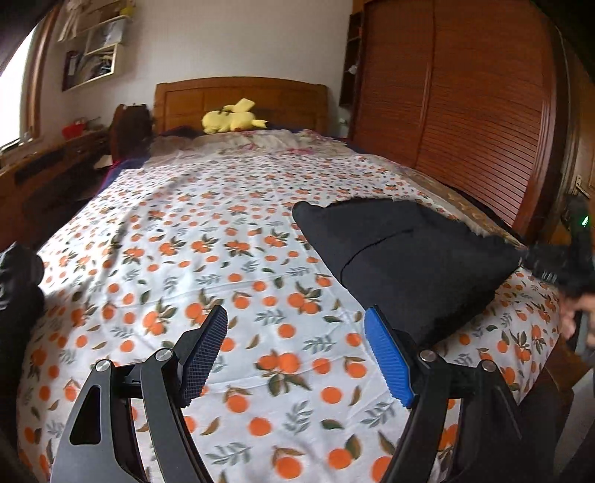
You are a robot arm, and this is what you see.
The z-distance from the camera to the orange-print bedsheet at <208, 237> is 16.7 in.
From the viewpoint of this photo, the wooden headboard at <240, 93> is 59.3 in away.
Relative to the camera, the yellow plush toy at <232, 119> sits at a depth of 56.5 in.
